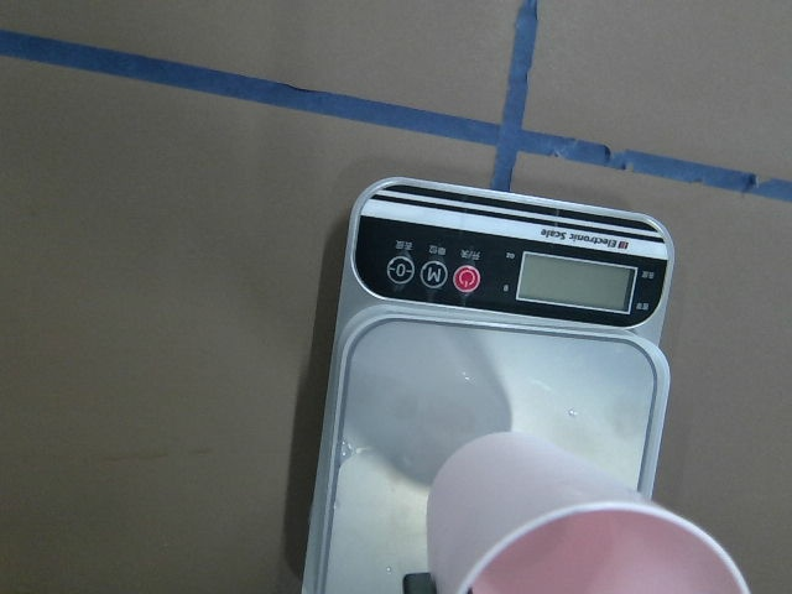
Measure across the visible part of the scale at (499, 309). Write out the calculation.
Real size: about 14.7 cm
Opposite edges: (329, 382), (661, 426)
Apparent size = sqrt((661 - 329)^2 + (426 - 382)^2) = 335 px
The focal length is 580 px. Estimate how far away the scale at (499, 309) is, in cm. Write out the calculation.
Depth = focal length * real size / apparent size = 580 * 14.7 / 335 = 25.5 cm
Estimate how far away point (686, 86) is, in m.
0.274
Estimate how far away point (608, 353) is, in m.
0.248
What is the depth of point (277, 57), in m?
0.249
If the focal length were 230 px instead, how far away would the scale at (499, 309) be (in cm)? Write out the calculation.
Depth = focal length * real size / apparent size = 230 * 14.7 / 335 = 10.1 cm
